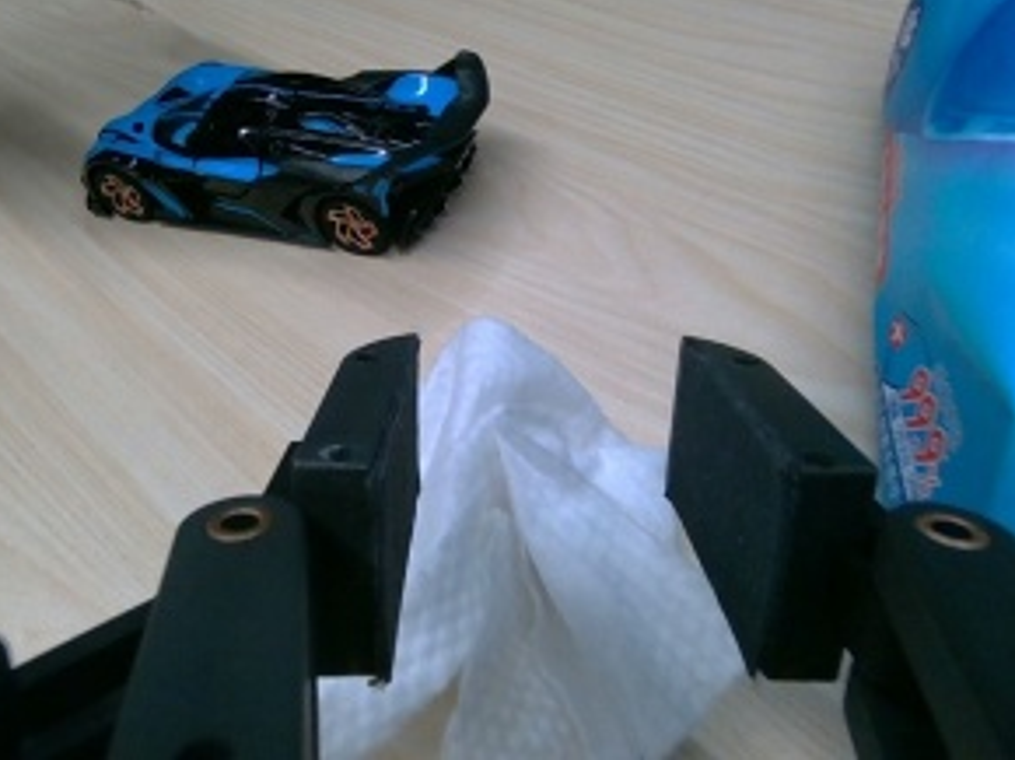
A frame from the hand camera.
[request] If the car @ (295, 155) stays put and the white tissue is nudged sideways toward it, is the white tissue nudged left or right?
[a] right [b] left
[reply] b
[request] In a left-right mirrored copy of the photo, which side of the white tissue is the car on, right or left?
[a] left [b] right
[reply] b
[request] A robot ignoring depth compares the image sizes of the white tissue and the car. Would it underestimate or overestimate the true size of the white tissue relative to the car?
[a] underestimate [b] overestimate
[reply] b
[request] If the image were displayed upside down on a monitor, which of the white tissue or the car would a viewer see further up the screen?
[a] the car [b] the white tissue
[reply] b
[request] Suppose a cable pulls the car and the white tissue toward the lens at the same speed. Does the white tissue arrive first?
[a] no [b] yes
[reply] b
